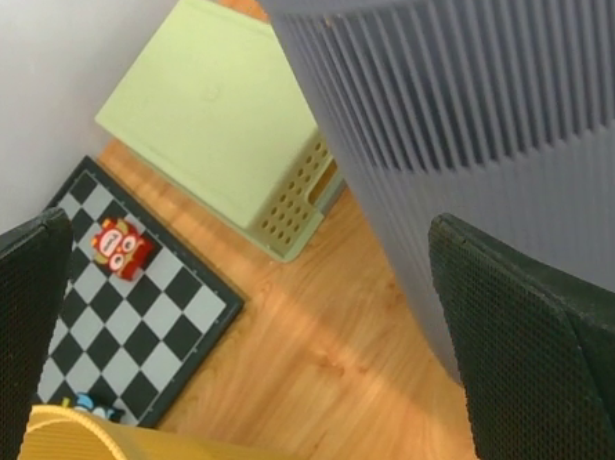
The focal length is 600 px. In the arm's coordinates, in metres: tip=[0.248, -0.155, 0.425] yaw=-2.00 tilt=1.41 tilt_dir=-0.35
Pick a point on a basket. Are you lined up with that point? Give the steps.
Basket: pixel (547, 57)
Spot straight below the gripper: (506, 403)
Error right in the image ≈ 0.078 m
Error up in the image ≈ 0.077 m
Image right, in the arm's axes = (cos(yaw), sin(yaw)) = (cos(-2.00), sin(-2.00)) = (-0.416, -0.909)
Image up, in the arm's axes = (-sin(yaw), cos(yaw)) = (0.909, -0.416)
Move = error right · image right + error up · image up = 0.078 · (-0.416, -0.909) + 0.077 · (0.909, -0.416) = (0.038, -0.103) m
New position = tip + move = (0.248, -0.155) + (0.038, -0.103) = (0.286, -0.258) m
Distance to move = √(0.038² + (-0.103)²) = 0.110 m
Lined up (within 0.02 m)? 0.110 ≥ 0.02, so no
